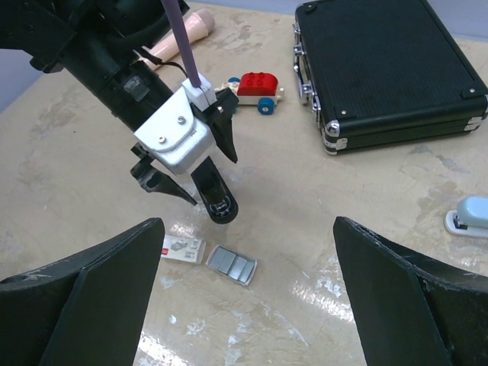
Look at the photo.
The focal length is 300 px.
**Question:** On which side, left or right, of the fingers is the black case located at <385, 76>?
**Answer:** Right

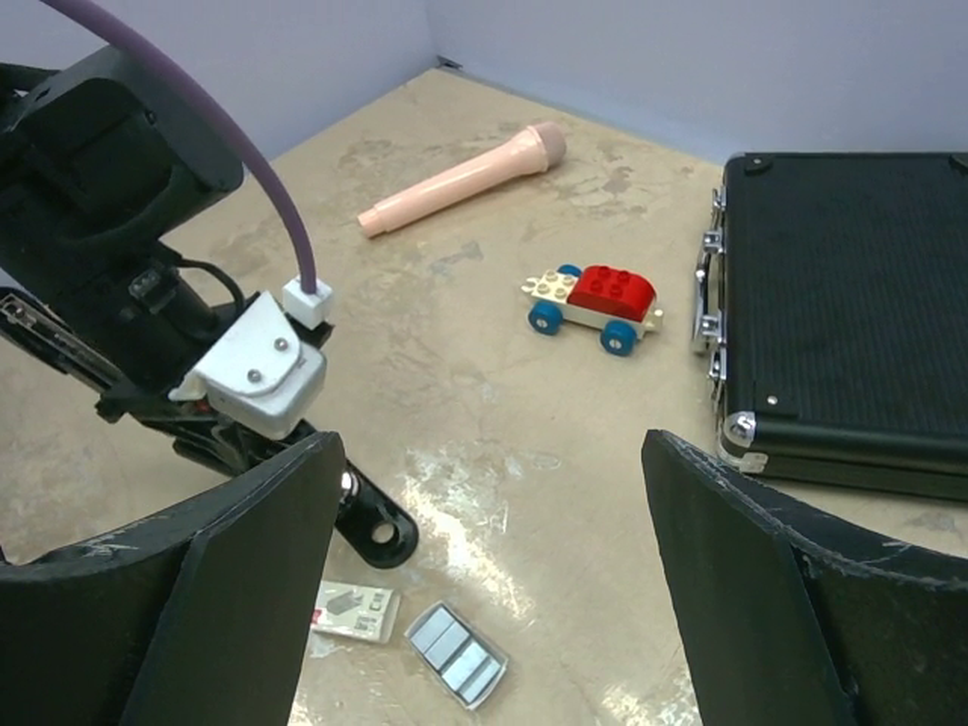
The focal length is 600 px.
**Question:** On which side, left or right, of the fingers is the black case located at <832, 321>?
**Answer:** Right

